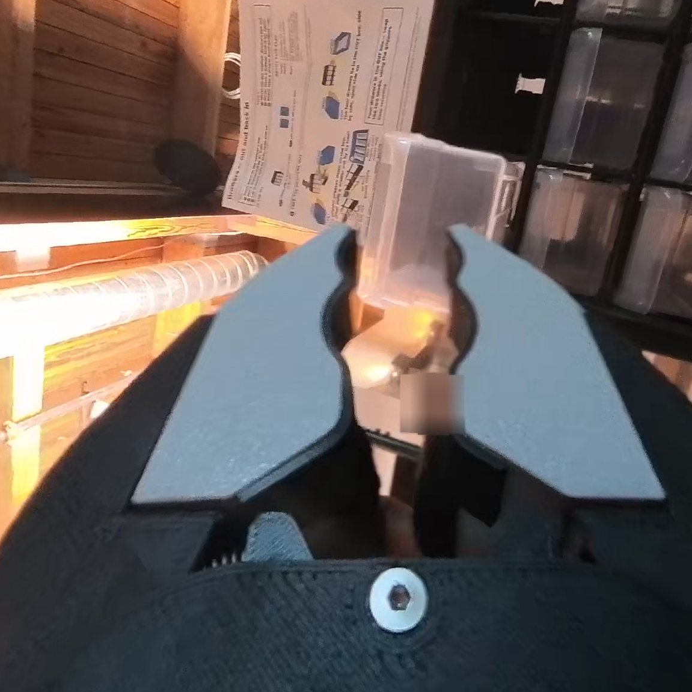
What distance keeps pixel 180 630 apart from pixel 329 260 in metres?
0.073

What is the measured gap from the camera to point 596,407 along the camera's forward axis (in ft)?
0.239

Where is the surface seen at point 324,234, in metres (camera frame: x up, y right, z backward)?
(0.029, -0.004, -0.117)

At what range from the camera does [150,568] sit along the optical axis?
0.064 meters

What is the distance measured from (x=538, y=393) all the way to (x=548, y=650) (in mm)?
36

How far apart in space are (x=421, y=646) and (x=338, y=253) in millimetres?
79

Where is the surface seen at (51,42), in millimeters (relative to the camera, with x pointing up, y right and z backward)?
(1596, -1492, -2463)

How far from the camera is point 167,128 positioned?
330.8 centimetres

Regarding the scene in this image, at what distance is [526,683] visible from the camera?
48 millimetres

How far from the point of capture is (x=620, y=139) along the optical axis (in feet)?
0.615

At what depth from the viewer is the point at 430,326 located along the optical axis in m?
2.881

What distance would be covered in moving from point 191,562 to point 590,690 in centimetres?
4.3

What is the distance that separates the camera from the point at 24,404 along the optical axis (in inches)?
105.54

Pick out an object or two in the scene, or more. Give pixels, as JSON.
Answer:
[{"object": "clear drawer", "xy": [435, 196]}]

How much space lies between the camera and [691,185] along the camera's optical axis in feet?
0.592
